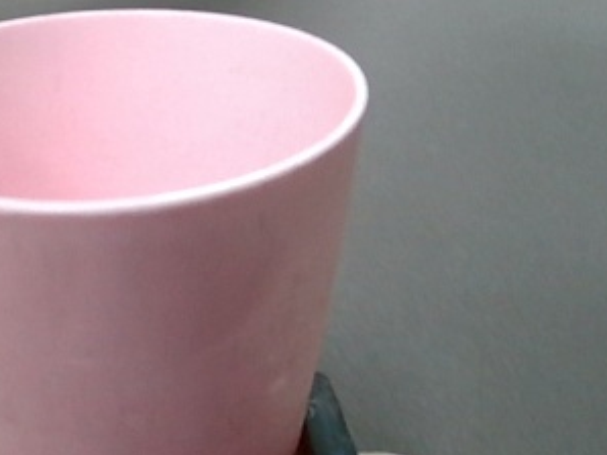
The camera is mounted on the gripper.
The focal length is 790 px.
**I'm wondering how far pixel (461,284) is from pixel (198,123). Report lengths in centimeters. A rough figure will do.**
12 cm.

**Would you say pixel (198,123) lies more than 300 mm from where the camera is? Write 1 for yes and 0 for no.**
0

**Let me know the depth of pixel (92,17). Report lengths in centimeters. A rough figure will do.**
13 cm.

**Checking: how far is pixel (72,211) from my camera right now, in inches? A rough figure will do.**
3 in.

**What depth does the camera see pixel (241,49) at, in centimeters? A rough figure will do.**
13 cm.

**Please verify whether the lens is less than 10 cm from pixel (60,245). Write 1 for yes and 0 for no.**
1

